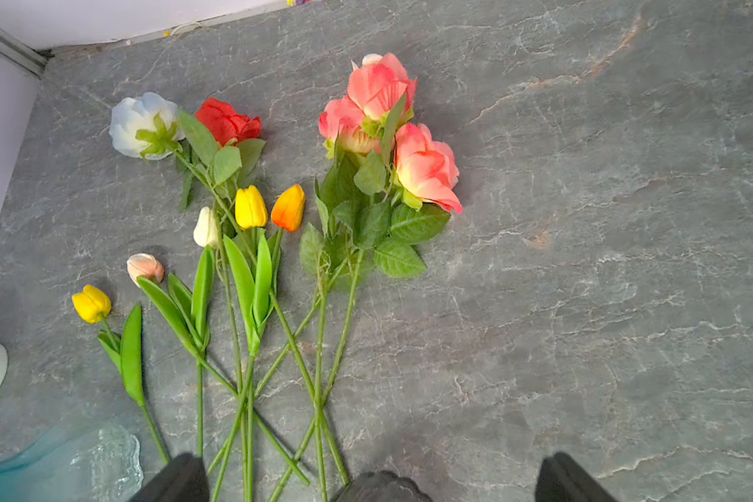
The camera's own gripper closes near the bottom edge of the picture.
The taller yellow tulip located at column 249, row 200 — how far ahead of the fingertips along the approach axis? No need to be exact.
352 mm

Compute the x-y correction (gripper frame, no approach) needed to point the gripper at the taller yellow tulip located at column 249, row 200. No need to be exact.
131 mm left and 66 mm down

